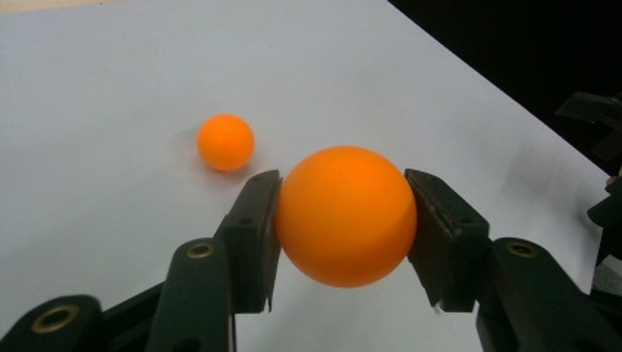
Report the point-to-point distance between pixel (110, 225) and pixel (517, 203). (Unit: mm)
368 mm.
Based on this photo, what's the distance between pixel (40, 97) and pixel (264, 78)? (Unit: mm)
175 mm.
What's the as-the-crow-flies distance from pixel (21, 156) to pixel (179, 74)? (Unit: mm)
129 mm.
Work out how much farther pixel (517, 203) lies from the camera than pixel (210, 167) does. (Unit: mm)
99 mm.
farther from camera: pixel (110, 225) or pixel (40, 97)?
Pixel (40, 97).
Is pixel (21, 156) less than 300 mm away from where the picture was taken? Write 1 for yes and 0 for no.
1
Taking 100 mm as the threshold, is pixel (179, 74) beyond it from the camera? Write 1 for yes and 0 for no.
1
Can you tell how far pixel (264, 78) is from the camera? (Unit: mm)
312 mm.
